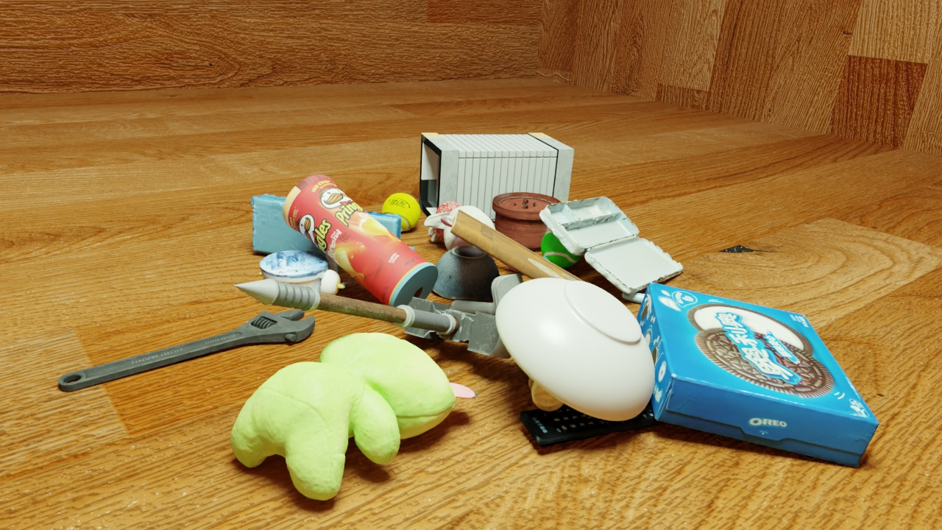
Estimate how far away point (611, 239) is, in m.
1.01
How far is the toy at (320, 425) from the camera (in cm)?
61.1
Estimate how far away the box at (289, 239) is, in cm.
103.4
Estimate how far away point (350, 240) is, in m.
0.85
